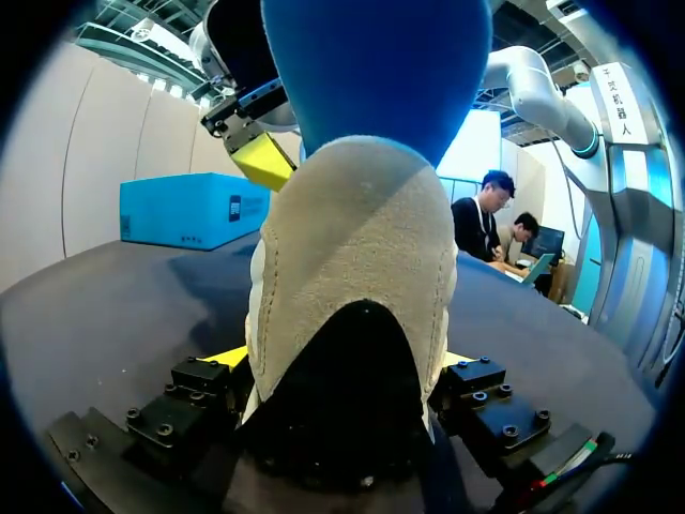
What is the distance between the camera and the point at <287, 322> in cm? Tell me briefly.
That's 6.5 centimeters.
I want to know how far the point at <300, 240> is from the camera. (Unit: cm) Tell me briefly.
Close to 6.5 centimeters.
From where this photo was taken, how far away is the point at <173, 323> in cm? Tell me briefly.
Its depth is about 14.7 centimeters.
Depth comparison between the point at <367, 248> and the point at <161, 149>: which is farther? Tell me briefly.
The farther one is the point at <161, 149>.
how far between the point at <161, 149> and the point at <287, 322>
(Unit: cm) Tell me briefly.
About 244.9 centimeters apart.
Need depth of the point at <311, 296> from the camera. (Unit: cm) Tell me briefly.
6.4 centimeters from the camera.
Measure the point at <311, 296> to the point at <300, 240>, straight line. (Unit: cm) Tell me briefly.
~1.6 centimeters
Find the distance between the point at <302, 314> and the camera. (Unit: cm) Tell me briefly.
It's 6.4 centimeters away.
